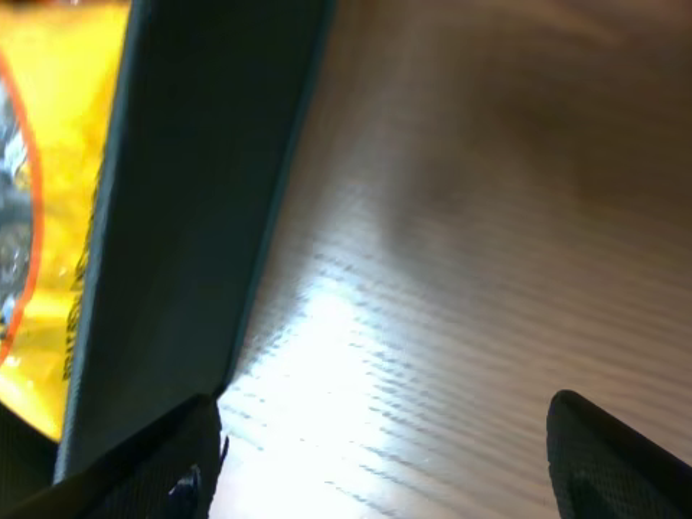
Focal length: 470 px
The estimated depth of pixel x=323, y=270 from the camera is 15.8 cm.
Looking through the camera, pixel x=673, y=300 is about 13.6 cm away.
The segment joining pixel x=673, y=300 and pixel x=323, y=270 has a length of 11.0 cm.
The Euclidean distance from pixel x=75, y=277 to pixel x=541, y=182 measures 12.3 cm.
